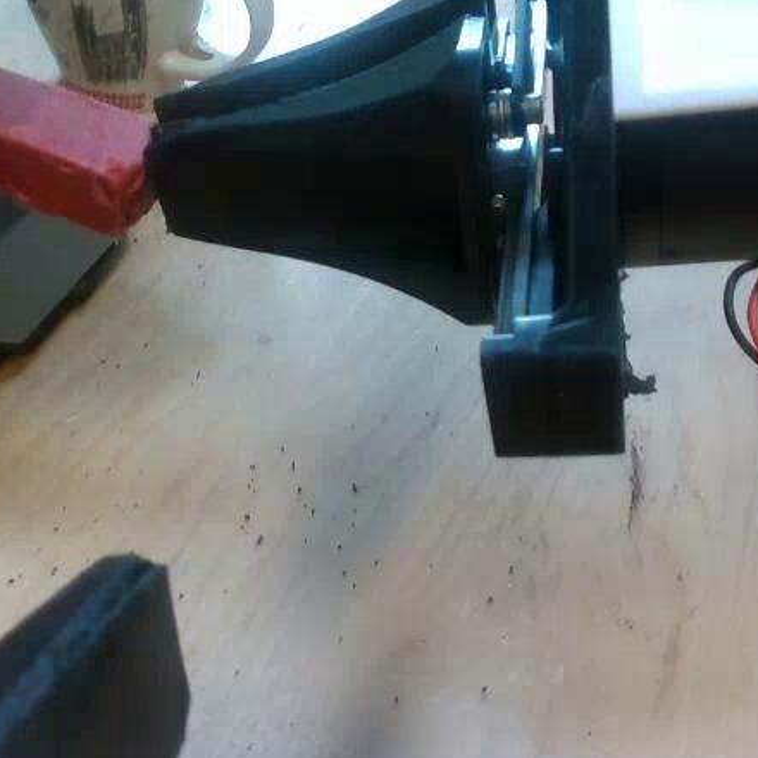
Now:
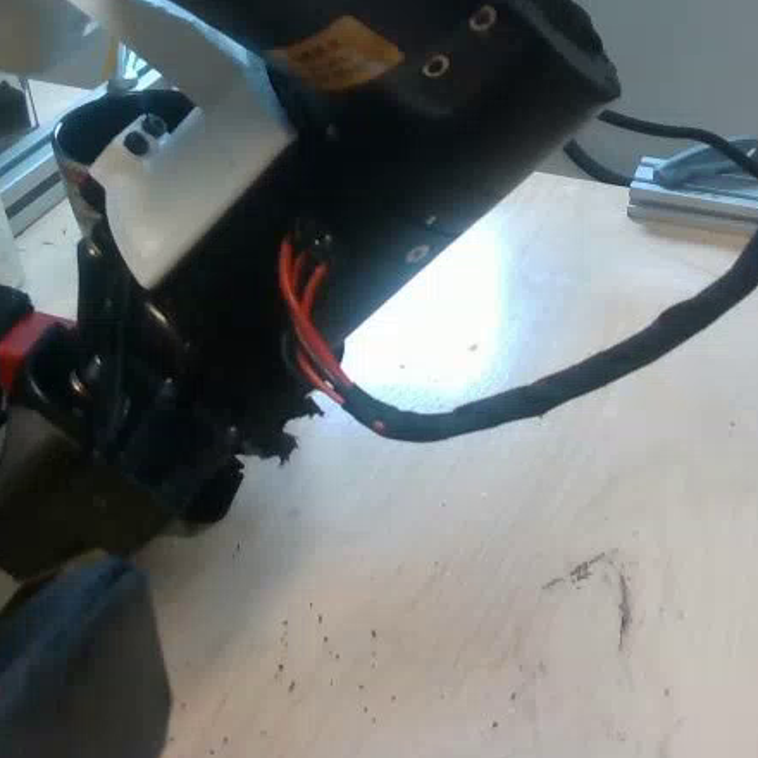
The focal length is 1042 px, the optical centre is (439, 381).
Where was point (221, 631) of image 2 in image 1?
[177, 470]
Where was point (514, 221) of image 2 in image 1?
hidden
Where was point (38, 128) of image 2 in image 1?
out of view
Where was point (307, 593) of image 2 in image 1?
[279, 435]
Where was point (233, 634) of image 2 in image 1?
[191, 475]
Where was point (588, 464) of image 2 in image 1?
hidden
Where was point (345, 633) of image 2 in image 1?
[322, 484]
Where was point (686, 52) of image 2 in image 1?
out of view
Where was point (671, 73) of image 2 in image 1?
out of view
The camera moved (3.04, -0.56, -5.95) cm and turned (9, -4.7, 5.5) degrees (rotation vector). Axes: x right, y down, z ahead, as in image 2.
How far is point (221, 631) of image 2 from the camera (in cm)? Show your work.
In image 1: (177, 470)
Lens distortion: small
Without the rotation = (177, 470) rotated by (-9, 4.7, -5.5) degrees = (278, 657)
Parallax in x = 278 - 221 = 57 px
Pixels from centre = 278 - 439 = -161 px
Depth = (focal length · move right - pixels from centre · move ahead) / parallax = (1042 · 3.04 - (-161) · (-5.95)) / 57 = (3167.68 - 957.95) / 57 = 2209.73 / 57 = 38.8 cm
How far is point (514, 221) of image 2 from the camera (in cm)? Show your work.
In image 1: hidden, so can't triangulate
Estimated depth ≈ 62.1 cm
